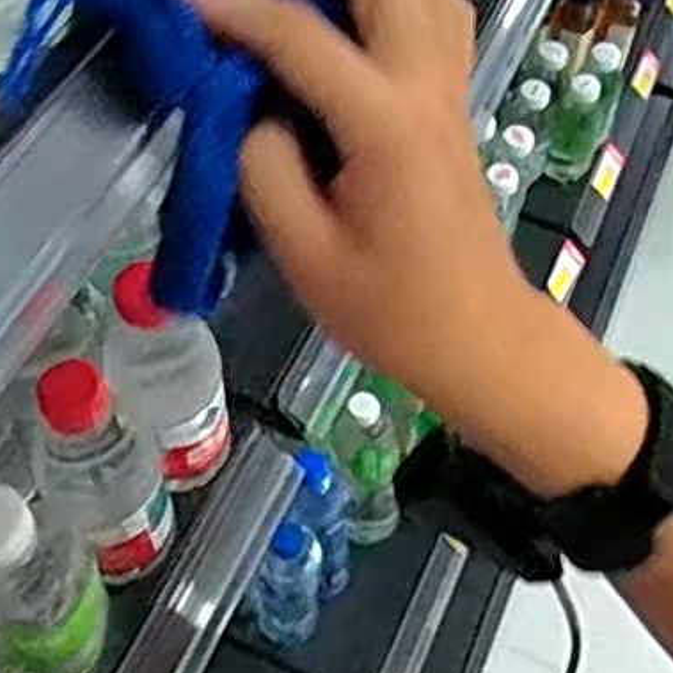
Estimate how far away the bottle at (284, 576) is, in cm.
105.1
